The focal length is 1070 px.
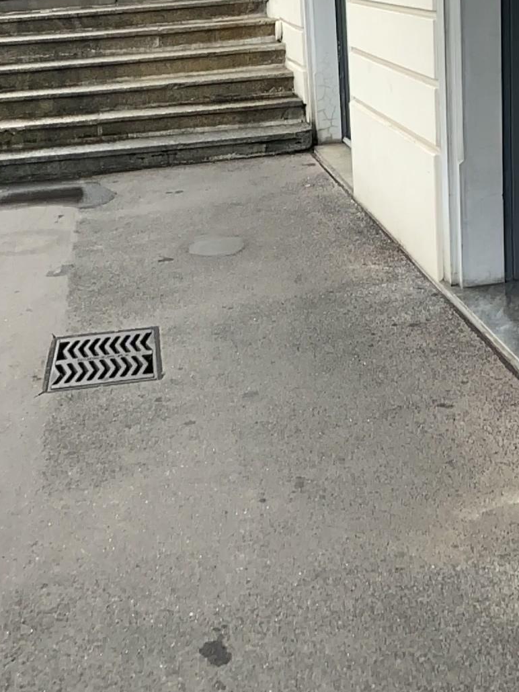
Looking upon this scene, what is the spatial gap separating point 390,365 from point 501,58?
1345 millimetres

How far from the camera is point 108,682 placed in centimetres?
227

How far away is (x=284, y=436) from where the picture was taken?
129 inches

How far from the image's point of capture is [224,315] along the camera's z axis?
435 centimetres

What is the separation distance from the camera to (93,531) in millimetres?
2842

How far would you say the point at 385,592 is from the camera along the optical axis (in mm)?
2488

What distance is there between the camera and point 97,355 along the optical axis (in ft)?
13.2

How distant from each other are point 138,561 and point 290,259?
8.22 feet

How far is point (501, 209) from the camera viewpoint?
4298mm

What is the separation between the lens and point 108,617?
2485mm

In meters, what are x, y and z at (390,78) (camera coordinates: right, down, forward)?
(0.60, -1.22, 4.79)

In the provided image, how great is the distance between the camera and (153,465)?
10.4 feet

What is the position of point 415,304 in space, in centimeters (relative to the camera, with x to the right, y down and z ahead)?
(62, -16, 428)

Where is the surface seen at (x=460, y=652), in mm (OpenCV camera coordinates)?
(410, 618, 2269)
